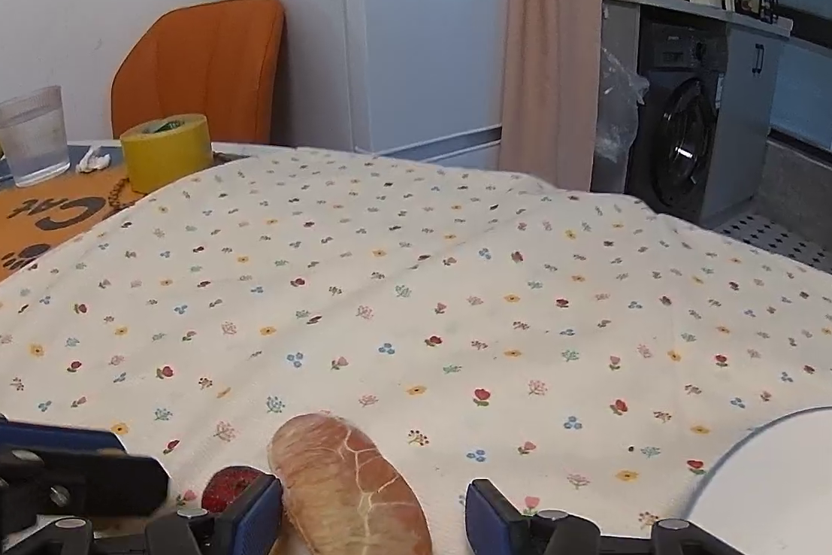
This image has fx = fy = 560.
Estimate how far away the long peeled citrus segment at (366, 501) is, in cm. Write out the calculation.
Physical size ≈ 3.1 cm
Endpoints: (300, 539), (405, 480)
Apparent size = √((405 − 300)² + (539 − 480)²) = 120 px
Distance from the camera = focal length × physical size / apparent size = 560 × 3.1 / 120 = 14.5 cm
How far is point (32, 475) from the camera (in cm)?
11.5
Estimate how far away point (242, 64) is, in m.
0.902
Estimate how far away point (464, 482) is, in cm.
18.9
